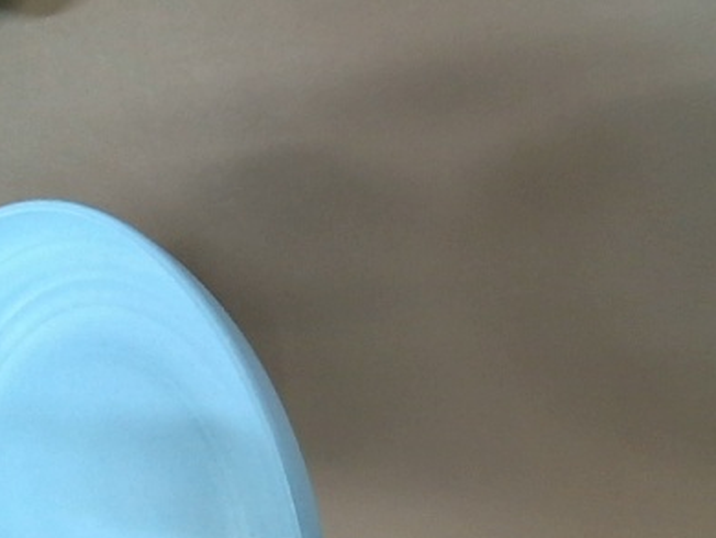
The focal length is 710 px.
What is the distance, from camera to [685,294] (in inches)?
14.25

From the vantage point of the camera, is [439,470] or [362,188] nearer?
[362,188]

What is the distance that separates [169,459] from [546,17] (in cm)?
27.0

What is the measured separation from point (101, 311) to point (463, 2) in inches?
9.71

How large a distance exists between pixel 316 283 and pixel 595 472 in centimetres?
20.2

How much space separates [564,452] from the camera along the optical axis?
1.358 ft

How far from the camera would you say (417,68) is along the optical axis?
379 millimetres

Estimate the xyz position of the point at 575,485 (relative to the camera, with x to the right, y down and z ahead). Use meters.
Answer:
(0.131, 0.131, 0.418)

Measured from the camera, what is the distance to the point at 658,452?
1.287ft

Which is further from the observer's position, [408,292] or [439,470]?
[439,470]

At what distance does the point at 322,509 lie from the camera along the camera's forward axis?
49.3 cm

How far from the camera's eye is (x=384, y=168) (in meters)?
0.402

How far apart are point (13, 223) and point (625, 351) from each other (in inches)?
12.08

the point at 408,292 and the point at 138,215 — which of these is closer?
the point at 408,292

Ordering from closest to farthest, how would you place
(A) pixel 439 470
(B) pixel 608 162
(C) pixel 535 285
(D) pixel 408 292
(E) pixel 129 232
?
(E) pixel 129 232 → (B) pixel 608 162 → (C) pixel 535 285 → (D) pixel 408 292 → (A) pixel 439 470

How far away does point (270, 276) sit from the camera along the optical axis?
0.449 m

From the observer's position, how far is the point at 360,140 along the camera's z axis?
402 millimetres

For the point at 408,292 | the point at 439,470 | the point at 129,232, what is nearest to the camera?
the point at 129,232

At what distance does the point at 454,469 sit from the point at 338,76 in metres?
0.248

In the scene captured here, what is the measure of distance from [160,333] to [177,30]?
274 mm

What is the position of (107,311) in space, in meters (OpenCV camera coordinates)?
(-0.072, 0.012, 0.205)

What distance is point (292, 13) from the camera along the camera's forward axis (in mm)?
394

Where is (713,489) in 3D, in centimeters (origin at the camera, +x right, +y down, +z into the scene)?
(20.0, 12.4, 38.7)
